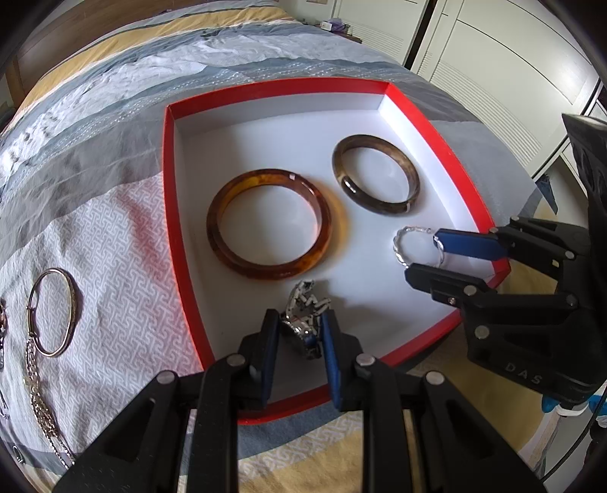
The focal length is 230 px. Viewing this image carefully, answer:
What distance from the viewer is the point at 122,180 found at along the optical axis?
0.480ft

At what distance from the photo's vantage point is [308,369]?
111 millimetres

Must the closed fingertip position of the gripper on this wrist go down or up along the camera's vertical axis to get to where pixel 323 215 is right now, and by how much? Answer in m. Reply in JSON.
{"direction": "up", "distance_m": 0.059}

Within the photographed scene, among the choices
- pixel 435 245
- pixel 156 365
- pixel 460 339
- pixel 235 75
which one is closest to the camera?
pixel 156 365

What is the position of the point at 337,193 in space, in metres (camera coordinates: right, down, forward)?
(0.027, -0.045, 0.163)

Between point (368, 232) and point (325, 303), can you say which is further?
point (368, 232)

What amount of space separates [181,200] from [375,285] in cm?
13.0

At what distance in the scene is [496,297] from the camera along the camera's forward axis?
0.081 metres

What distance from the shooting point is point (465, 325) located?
0.289ft

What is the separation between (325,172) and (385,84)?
0.416ft

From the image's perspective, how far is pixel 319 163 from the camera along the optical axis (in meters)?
0.173

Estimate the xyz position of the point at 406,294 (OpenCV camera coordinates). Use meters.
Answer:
(0.068, 0.025, 0.138)

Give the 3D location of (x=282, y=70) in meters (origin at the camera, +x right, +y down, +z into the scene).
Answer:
(-0.029, -0.288, 0.279)

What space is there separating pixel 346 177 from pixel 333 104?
94 millimetres

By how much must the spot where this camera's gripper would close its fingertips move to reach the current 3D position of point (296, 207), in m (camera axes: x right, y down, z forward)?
(-0.002, -0.067, 0.023)

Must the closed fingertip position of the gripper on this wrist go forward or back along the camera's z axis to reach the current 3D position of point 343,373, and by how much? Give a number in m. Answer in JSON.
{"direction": "back", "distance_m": 0.057}

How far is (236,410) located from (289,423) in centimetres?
5.3

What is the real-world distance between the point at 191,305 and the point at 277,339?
0.140 ft

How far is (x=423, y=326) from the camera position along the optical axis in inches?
5.11

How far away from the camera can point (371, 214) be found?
0.160 metres

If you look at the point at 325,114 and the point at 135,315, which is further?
the point at 325,114

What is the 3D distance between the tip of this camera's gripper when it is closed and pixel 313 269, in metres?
0.028

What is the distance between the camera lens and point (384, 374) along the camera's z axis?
7.0cm

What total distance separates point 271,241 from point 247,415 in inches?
3.84

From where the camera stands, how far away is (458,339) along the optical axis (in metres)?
0.125

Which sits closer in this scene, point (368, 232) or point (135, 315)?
point (135, 315)

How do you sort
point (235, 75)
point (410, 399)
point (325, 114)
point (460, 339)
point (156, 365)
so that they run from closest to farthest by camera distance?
point (410, 399), point (156, 365), point (460, 339), point (325, 114), point (235, 75)
